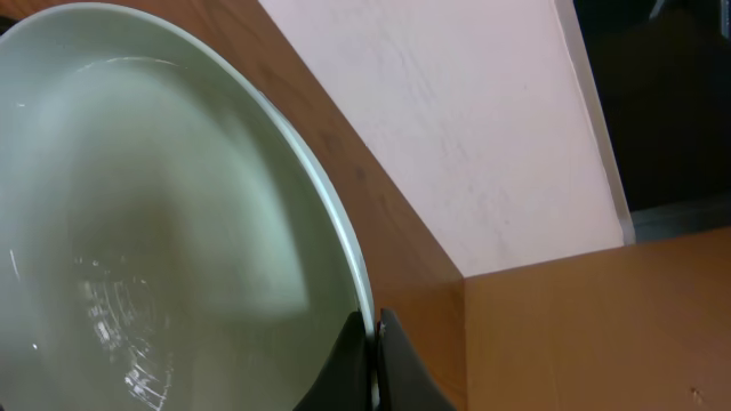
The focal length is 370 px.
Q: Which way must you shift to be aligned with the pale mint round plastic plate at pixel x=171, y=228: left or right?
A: left
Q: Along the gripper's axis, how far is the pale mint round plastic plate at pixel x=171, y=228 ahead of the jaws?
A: roughly 43 mm
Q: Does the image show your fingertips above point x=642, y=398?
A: yes
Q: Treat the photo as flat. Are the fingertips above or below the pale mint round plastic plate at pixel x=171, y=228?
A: below
